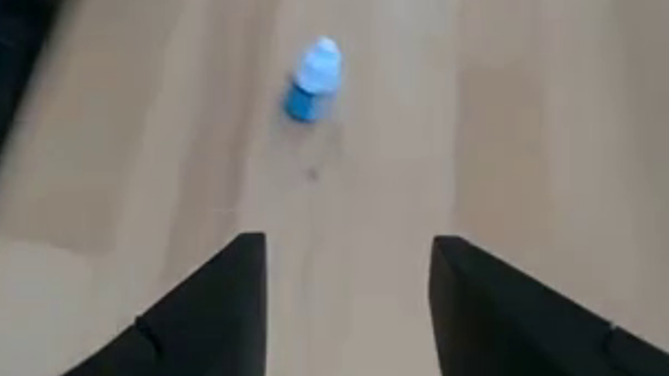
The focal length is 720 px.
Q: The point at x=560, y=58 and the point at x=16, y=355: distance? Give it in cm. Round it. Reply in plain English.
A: As the crow flies, the point at x=560, y=58 to the point at x=16, y=355 is 29 cm.
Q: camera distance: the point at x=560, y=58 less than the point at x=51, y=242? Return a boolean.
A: false
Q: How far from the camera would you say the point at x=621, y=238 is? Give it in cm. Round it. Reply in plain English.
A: The depth of the point at x=621, y=238 is 34 cm.
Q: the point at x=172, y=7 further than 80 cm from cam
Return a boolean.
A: false
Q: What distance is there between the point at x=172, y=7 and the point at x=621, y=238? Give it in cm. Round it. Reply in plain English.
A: The actual distance between the point at x=172, y=7 and the point at x=621, y=238 is close to 24 cm.
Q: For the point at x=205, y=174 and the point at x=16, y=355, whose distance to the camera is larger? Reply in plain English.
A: Between the point at x=205, y=174 and the point at x=16, y=355, the object deeper in the scene is the point at x=205, y=174.
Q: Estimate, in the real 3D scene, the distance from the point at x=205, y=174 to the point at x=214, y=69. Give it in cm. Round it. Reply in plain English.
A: From the point at x=205, y=174 to the point at x=214, y=69 it is 5 cm.
